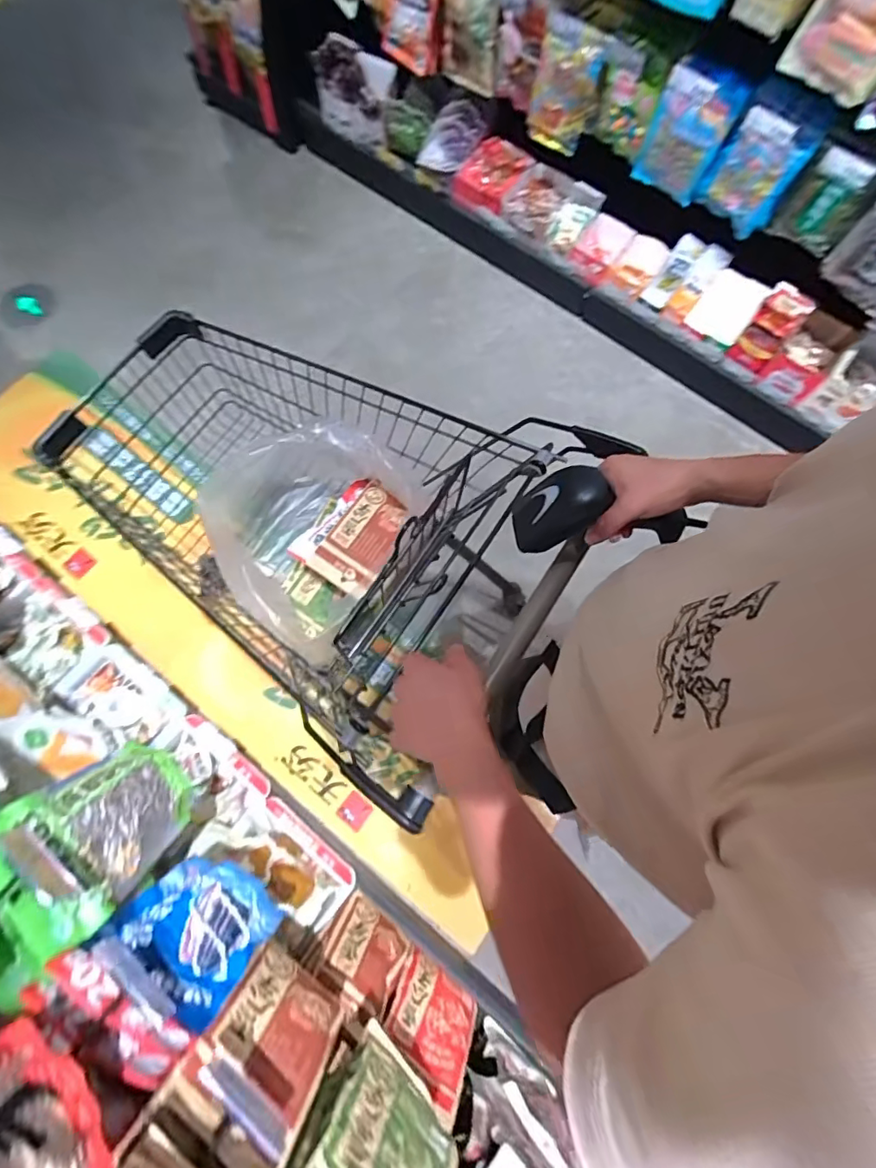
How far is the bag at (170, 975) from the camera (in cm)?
66.3
